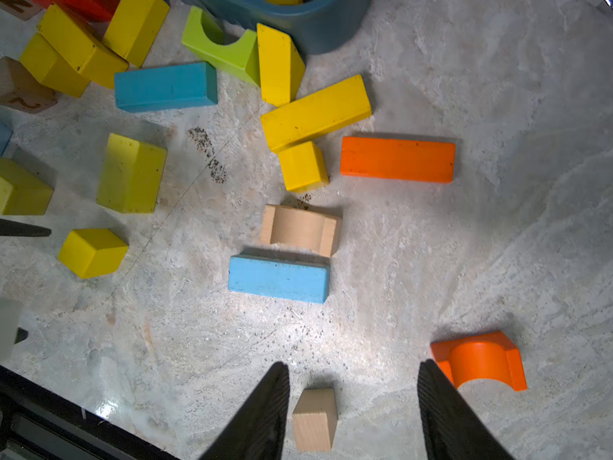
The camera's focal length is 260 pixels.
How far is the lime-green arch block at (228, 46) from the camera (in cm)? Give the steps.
Real span ≈ 6.4 cm
Edge pixels: (184, 28), (258, 59)
Span in pixels = sqrt((258 - 184)^2 + (59 - 28)^2) = 80 px
Depth = focal length * real span / span in pixels = 260 * 6.4 / 80 = 20.8 cm
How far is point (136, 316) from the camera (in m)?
0.251
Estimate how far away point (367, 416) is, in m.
0.231
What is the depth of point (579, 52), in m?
0.204
